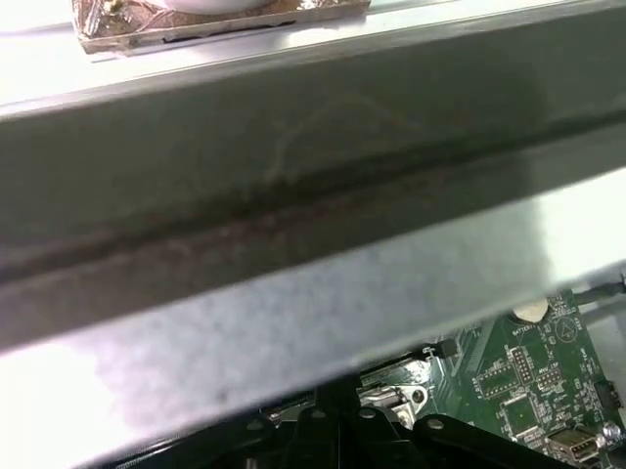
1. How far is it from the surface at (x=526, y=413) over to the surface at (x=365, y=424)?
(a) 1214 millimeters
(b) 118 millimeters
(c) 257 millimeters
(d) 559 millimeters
(b) 118 millimeters
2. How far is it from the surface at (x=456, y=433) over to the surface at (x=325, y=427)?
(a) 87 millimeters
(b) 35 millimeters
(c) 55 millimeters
(b) 35 millimeters
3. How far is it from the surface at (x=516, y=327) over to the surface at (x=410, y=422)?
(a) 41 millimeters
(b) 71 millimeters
(b) 71 millimeters
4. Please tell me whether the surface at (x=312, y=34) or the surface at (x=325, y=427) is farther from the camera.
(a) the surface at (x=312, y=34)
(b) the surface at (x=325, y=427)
(a) the surface at (x=312, y=34)
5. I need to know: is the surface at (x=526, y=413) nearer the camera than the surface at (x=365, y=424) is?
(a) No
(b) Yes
(a) No
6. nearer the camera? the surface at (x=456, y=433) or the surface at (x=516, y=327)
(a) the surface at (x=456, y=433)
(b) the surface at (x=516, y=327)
(a) the surface at (x=456, y=433)
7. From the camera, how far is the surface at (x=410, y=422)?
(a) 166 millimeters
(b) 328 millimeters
(a) 166 millimeters
